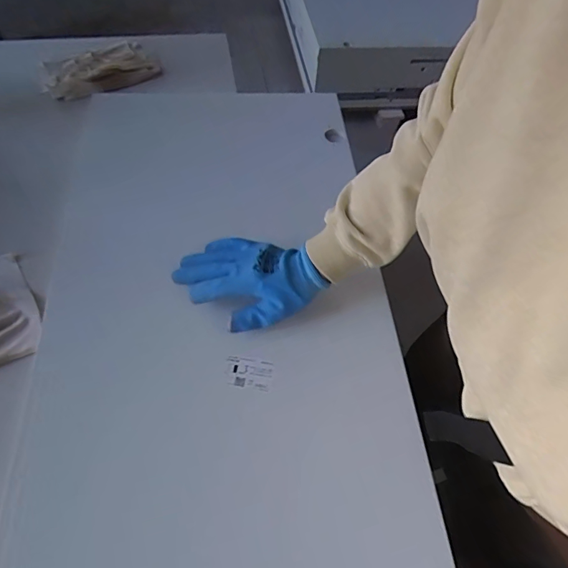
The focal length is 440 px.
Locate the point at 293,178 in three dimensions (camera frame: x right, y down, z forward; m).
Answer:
(0.025, -0.289, 1.202)

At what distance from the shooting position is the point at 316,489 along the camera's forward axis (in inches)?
28.10

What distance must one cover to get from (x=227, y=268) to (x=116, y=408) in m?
0.296

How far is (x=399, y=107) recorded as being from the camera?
2.164 m

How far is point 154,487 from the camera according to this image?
0.680 meters

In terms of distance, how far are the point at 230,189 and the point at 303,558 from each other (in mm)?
822

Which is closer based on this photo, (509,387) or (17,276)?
(509,387)

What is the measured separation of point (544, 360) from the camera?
253mm

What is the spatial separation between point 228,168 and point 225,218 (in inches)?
7.06

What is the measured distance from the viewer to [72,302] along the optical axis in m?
0.612

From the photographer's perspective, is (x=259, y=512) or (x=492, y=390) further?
(x=259, y=512)

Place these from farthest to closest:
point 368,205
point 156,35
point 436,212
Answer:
point 156,35 → point 368,205 → point 436,212

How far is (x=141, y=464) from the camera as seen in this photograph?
0.677 metres

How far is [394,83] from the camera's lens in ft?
6.928

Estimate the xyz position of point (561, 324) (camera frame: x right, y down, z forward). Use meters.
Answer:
(0.153, 0.022, 0.242)

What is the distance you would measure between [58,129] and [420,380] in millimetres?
773

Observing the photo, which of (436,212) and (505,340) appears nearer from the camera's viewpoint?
(505,340)

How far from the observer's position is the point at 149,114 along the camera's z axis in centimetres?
83.6

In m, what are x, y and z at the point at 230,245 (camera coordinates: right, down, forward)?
(-0.069, -0.049, 0.562)

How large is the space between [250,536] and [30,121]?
31.49 inches

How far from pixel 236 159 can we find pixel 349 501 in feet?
2.487

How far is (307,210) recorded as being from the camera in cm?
134.2

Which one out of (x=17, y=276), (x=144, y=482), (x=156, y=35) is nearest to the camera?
(x=17, y=276)
